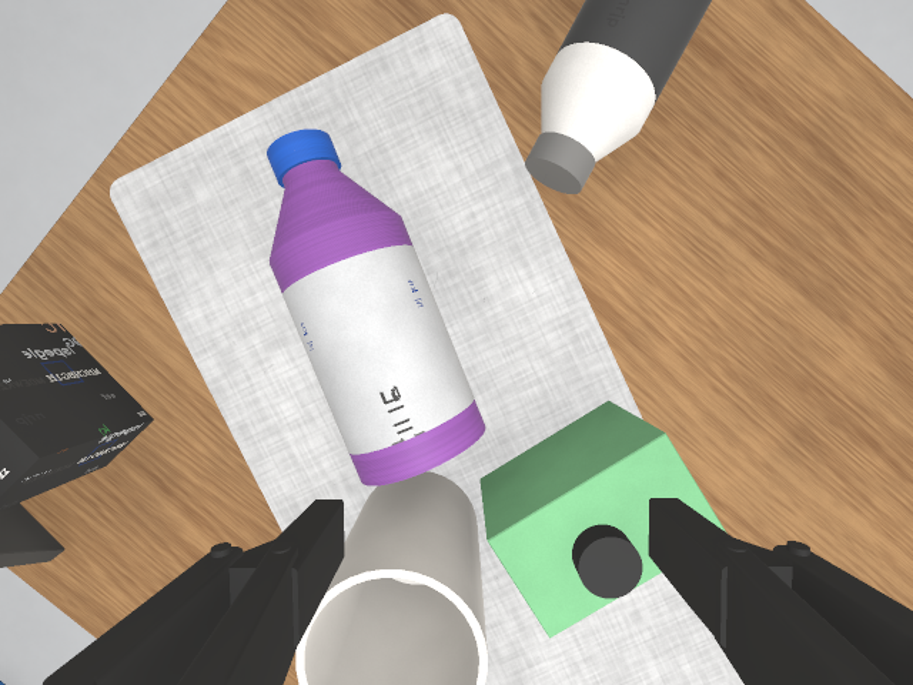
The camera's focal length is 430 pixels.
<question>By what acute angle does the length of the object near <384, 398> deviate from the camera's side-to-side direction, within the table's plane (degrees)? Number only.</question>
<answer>68</answer>
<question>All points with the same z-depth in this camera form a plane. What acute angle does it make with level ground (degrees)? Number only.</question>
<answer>3</answer>
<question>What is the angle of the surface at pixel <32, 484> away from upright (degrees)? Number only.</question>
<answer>0</answer>
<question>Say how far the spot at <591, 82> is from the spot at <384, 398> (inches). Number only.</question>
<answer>6.2</answer>
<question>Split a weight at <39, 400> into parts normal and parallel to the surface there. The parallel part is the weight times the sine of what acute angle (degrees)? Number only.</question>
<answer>90</answer>
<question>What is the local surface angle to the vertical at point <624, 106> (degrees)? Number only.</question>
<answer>49</answer>
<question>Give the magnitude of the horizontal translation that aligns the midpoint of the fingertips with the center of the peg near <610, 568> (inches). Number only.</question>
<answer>2.0</answer>
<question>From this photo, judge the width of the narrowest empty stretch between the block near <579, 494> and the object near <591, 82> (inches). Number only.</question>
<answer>4.2</answer>
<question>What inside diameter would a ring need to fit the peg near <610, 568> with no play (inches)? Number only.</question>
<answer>1.0</answer>
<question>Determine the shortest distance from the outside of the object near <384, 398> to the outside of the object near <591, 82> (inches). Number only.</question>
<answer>2.5</answer>
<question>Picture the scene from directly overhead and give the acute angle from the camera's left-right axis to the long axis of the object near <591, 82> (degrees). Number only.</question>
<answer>62</answer>
